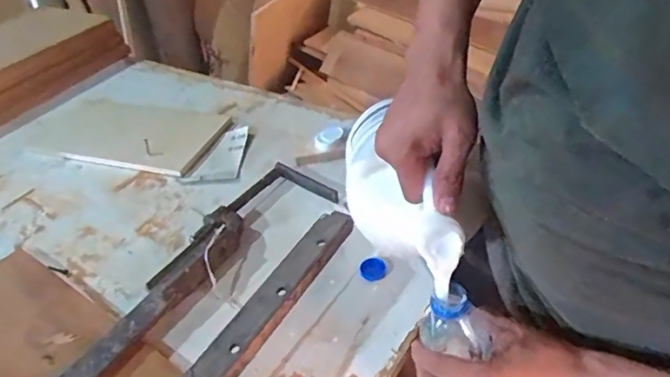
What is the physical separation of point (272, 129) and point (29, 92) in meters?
0.571

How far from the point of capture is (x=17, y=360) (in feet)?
1.799

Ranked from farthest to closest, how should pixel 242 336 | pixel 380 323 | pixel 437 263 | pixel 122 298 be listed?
1. pixel 122 298
2. pixel 380 323
3. pixel 242 336
4. pixel 437 263

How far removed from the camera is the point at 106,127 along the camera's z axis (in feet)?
2.855

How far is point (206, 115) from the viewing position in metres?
0.896

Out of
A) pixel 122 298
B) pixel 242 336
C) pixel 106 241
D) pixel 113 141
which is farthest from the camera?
pixel 113 141

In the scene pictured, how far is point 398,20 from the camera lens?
61.79 inches

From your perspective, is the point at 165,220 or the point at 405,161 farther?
the point at 165,220

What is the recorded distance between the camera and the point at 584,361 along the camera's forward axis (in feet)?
1.224

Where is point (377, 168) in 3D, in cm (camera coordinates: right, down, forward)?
(4.2, -1.9, 48.4)

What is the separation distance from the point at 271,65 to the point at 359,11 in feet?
1.141

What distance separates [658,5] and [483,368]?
0.299 meters

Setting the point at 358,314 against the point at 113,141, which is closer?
the point at 358,314

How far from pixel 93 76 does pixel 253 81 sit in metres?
0.587

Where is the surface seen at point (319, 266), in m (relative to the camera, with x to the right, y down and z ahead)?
(-0.017, 0.086, 0.536)

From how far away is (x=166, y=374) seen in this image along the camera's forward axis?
527mm

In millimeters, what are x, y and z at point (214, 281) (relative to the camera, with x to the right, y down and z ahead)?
(-147, 113, 593)

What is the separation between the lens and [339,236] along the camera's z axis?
1.843 ft

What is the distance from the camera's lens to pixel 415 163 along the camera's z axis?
390mm

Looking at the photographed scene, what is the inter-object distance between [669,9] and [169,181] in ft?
2.290

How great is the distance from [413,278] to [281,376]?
7.33 inches

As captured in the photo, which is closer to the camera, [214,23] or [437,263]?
[437,263]

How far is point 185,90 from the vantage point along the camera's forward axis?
96.5 centimetres
